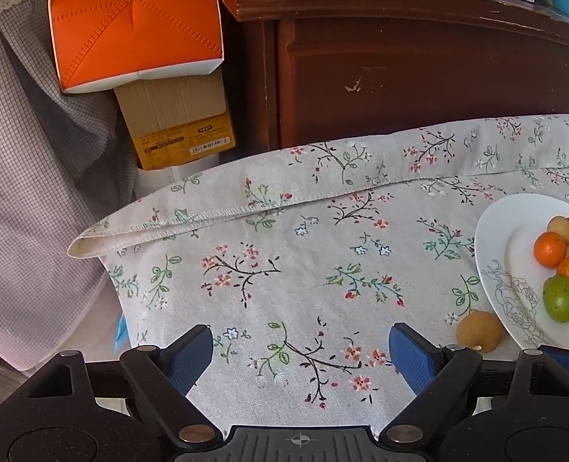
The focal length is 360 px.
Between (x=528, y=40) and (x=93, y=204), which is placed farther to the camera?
(x=93, y=204)

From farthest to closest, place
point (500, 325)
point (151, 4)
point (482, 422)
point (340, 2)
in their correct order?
point (151, 4), point (340, 2), point (500, 325), point (482, 422)

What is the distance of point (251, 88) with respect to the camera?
325 mm

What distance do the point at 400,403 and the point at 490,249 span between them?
0.461ft

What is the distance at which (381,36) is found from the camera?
25.5 cm

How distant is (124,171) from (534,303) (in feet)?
1.571

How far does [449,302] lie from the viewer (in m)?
0.227

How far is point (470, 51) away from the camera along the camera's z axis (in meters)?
0.277

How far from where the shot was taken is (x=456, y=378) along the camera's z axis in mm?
81

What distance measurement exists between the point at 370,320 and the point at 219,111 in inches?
11.87

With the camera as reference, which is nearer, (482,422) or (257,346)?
(482,422)

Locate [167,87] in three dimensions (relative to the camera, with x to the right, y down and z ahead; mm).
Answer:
(-130, -159, 356)

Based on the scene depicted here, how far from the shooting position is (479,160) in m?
0.328

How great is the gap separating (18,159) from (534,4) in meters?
0.590

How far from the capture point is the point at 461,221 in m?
0.280

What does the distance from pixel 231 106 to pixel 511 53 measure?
34.9 cm

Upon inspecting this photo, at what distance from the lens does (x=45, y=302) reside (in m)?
0.371

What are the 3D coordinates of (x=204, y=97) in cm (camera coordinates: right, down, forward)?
(-9.2, -15.3, 38.2)

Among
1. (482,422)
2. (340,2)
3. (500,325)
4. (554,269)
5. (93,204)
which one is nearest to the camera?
(482,422)

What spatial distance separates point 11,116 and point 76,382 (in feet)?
0.999

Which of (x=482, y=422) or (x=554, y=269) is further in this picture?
(x=554, y=269)

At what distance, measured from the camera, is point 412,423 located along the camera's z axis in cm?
6.0

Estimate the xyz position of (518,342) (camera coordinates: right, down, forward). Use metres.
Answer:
(0.149, 0.070, 0.183)
